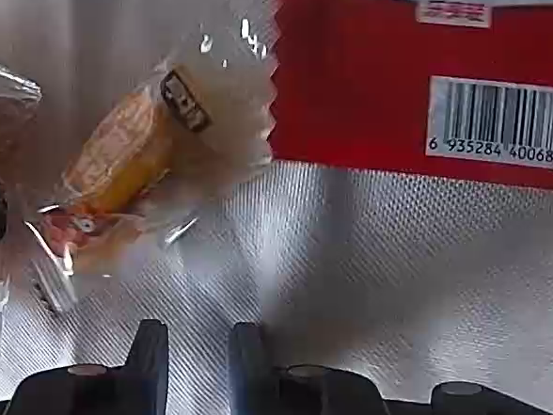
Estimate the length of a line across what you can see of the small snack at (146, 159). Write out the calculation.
True size: about 3.1 cm
Endpoints: (109, 113), (194, 218)
Size in the image = sqrt((194 - 109)^2 + (218 - 113)^2) = 135 px
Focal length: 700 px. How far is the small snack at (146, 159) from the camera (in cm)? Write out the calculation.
Distance = focal length * true size / size in the image = 700 * 3.1 / 135 = 16.1 cm
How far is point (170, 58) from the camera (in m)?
0.158
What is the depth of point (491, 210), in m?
0.138
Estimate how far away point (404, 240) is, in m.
0.148
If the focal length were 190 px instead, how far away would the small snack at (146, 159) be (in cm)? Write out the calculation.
Distance = focal length * true size / size in the image = 190 * 3.1 / 135 = 4.4 cm
